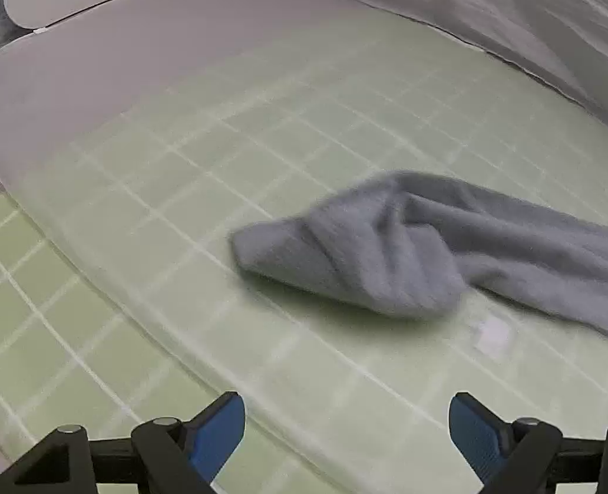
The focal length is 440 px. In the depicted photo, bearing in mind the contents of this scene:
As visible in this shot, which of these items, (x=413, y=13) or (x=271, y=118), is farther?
(x=413, y=13)

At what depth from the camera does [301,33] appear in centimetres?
43.3

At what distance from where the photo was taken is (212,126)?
307 mm

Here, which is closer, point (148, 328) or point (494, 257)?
point (148, 328)

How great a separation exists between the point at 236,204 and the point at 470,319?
0.151 metres

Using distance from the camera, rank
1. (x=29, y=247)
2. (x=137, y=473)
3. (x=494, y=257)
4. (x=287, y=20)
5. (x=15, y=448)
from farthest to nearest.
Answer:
1. (x=287, y=20)
2. (x=494, y=257)
3. (x=29, y=247)
4. (x=15, y=448)
5. (x=137, y=473)

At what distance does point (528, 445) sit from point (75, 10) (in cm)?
53.3

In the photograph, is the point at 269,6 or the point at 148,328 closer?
the point at 148,328

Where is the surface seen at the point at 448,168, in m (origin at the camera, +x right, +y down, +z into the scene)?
(0.110, -0.062, 0.326)

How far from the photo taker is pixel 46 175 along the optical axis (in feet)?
0.867

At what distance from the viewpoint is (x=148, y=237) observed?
236 millimetres

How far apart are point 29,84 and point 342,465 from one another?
408mm

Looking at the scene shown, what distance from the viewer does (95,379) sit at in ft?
0.591

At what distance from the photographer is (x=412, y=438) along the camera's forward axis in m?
0.186

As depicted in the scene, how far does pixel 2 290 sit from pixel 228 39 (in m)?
0.312

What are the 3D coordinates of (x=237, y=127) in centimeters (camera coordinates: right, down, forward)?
(-4.9, -8.7, 31.1)

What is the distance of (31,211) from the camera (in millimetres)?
242

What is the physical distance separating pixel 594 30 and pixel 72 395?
610mm

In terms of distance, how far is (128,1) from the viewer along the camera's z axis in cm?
43.8

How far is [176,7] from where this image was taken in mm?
439

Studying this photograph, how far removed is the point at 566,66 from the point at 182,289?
533 mm

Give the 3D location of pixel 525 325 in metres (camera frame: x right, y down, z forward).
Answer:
(0.132, 0.046, 0.238)

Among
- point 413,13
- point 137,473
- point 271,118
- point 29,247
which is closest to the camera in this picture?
point 137,473
